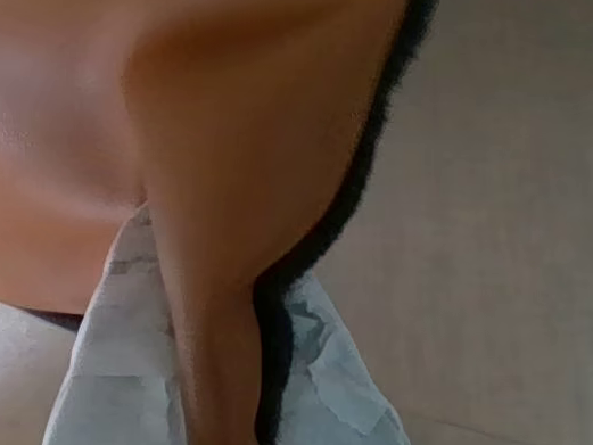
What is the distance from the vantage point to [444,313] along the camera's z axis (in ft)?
1.100

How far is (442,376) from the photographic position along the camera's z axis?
0.345 m

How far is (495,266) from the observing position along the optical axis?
31.6cm

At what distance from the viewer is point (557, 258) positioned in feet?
0.989

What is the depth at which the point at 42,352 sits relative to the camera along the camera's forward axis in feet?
1.665

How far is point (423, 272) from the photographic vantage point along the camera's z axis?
33.3 centimetres

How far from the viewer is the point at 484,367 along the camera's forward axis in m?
0.333

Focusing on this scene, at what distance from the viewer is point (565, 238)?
29.7cm
